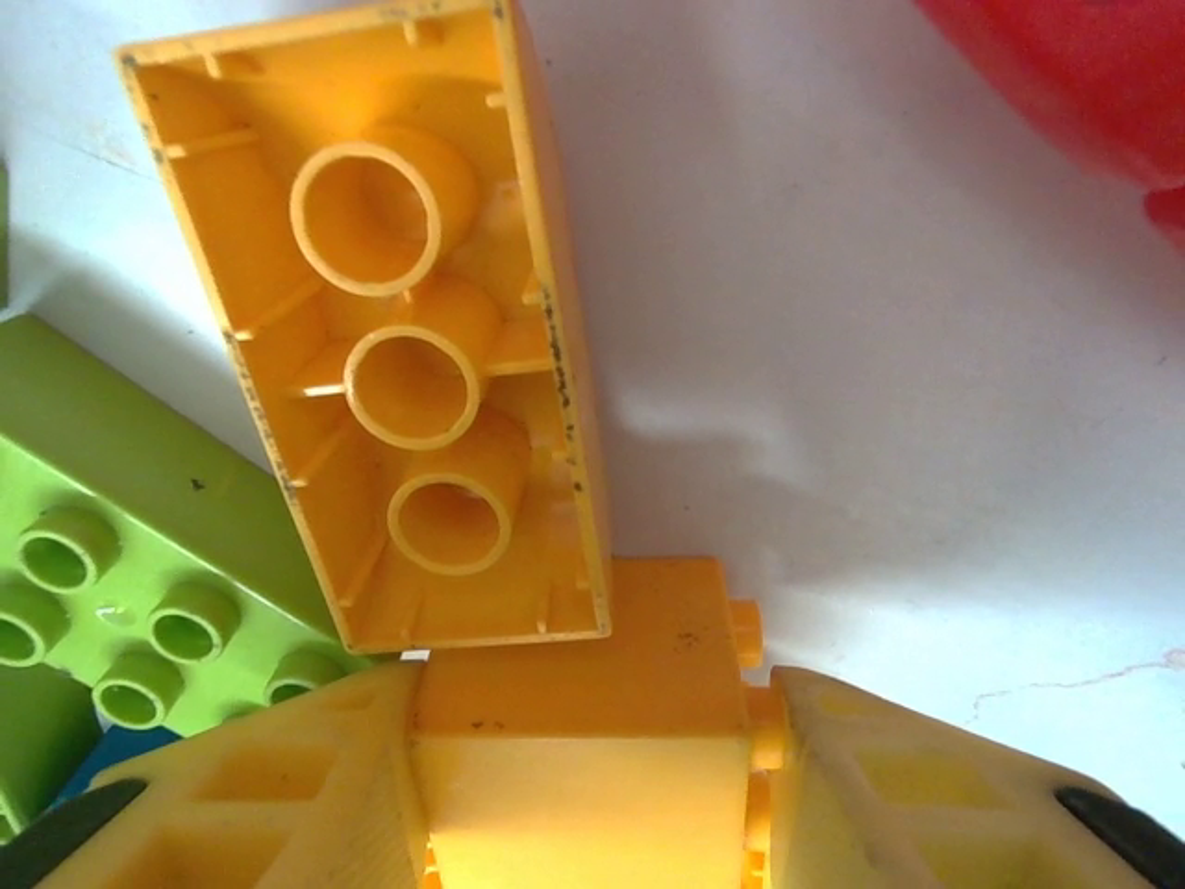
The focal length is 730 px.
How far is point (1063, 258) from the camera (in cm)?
8.2
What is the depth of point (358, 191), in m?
0.070
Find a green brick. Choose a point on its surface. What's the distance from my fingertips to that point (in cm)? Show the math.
Where the fingertips would meet: at (599, 704), depth ~ 9.4 cm
Green brick: at (158, 578), depth ~ 8.7 cm
Ahead = object depth - fingertip depth = 8.7 - 9.4 = -0.7 cm
Right of the fingertips ~ -5.3 cm
Down from the fingertips ~ -1.8 cm
Total distance = sqrt(ahead**2 + right**2 + down**2) = sqrt((-0.7)**2 + (-5.3)**2 + (-1.8)**2) = 5.6 cm
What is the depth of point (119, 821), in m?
0.058
